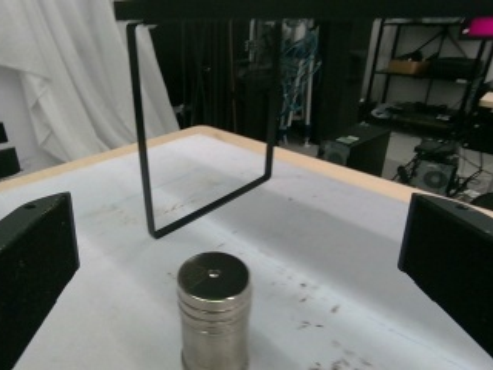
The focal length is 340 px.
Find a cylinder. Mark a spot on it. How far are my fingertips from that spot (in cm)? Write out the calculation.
Where the fingertips would meet: at (232, 203), depth ≈ 11.2 cm
Cylinder: at (213, 309), depth ≈ 16.8 cm
Forward = object depth - fingertip depth = 16.8 - 11.2 = 5.6 cm
Right of the fingertips ≈ -0.5 cm
Down from the fingertips ≈ 5.6 cm
Total distance = sqrt(forward^2 + right^2 + down^2) = sqrt(5.6^2 + (-0.5)^2 + 5.6^2) = 7.9 cm
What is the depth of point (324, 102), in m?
2.378
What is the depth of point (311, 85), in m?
2.388
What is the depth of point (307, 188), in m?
0.437
